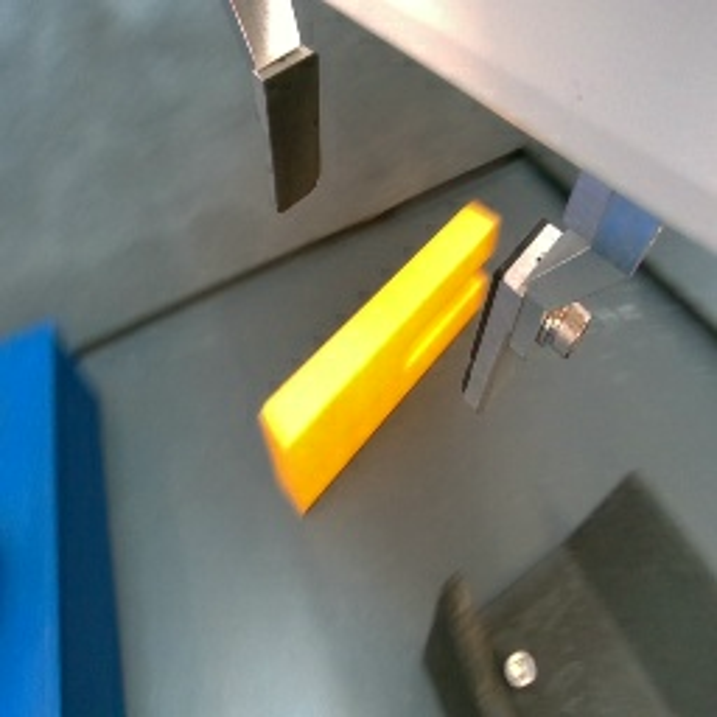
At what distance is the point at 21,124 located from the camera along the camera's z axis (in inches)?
10.02

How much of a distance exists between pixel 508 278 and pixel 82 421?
22.1cm

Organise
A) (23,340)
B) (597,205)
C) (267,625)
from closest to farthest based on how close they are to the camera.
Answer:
(597,205)
(267,625)
(23,340)

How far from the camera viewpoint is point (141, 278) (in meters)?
0.281

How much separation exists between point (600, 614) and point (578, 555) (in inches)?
0.76

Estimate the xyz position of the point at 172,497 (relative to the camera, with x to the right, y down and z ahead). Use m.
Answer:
(-0.094, 0.054, 0.230)

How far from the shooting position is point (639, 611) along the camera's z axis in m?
0.178

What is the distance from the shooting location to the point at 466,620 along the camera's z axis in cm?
13.0

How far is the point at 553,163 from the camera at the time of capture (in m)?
0.338

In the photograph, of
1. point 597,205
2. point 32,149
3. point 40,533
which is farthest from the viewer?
point 32,149

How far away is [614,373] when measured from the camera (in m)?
0.254

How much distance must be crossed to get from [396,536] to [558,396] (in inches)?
4.48

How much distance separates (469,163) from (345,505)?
22.8cm

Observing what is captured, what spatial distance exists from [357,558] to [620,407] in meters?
0.160

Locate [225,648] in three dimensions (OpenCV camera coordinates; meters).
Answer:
(-0.056, 0.096, 0.194)

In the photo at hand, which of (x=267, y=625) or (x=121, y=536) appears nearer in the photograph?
(x=267, y=625)

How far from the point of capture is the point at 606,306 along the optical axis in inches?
11.02

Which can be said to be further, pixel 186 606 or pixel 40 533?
pixel 186 606

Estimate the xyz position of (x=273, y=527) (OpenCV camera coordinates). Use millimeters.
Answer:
(-39, 63, 220)

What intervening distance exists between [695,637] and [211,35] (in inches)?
13.48

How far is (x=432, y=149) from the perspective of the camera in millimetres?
331

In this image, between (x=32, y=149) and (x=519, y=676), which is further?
(x=32, y=149)

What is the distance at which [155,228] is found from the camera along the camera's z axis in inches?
11.04
